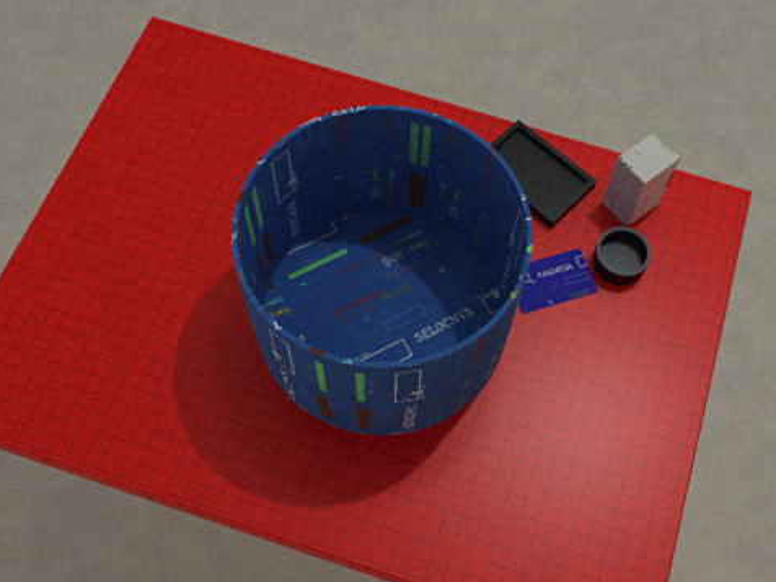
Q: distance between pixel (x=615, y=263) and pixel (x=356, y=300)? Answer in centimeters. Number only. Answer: 27.2
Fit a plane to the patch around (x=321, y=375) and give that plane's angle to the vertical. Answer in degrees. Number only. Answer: 0
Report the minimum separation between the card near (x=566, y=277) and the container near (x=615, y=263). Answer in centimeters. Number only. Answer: 0.5
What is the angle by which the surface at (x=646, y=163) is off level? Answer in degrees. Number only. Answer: 0
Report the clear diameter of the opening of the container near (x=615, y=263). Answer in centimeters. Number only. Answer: 4.9
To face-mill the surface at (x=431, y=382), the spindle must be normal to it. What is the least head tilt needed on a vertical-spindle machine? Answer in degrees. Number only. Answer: 90
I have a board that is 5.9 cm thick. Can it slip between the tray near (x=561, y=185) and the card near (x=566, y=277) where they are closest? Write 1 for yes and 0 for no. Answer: 0
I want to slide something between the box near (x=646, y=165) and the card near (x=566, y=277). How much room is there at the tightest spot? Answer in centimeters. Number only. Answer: 5.8
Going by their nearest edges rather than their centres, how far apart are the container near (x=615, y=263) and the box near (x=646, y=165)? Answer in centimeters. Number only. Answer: 1.6
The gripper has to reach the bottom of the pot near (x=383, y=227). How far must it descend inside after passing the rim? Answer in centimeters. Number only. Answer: 17.7
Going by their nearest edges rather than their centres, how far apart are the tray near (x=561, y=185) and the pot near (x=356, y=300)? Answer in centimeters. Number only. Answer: 7.1
